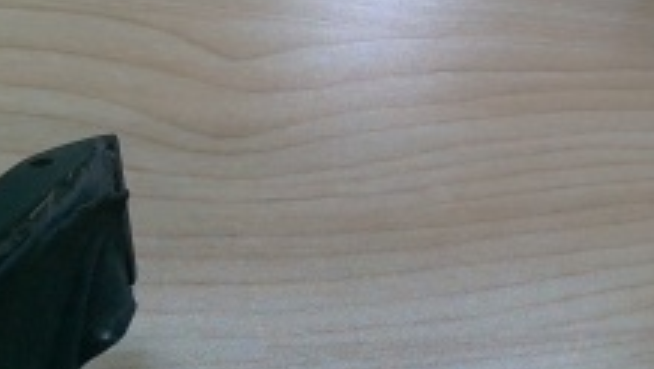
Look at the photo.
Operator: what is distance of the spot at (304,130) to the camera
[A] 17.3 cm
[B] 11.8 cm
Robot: A
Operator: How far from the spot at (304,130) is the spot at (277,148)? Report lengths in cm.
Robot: 1.0 cm
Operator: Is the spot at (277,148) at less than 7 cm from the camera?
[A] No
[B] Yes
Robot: A
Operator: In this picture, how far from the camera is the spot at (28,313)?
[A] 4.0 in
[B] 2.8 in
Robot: B
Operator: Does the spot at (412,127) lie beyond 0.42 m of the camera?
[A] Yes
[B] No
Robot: B
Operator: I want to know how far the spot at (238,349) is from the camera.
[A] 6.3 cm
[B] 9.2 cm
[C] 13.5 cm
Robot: C
